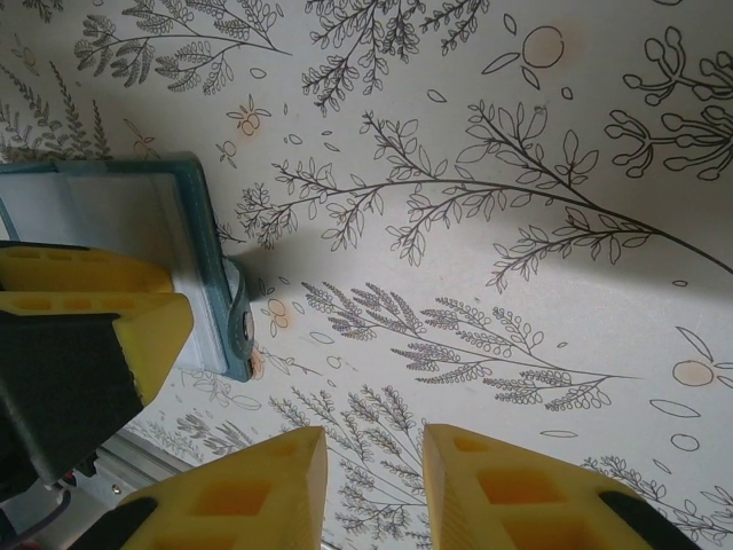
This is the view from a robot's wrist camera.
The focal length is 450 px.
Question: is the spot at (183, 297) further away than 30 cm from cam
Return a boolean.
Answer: False

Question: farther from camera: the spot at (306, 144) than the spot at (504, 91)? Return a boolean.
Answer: True

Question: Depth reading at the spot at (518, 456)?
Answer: 7.4 cm

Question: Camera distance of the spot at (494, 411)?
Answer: 15.1 cm

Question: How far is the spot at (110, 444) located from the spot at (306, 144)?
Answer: 32.6 cm

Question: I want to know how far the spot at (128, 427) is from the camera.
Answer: 31.6 cm

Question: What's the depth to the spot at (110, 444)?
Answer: 34.9 cm

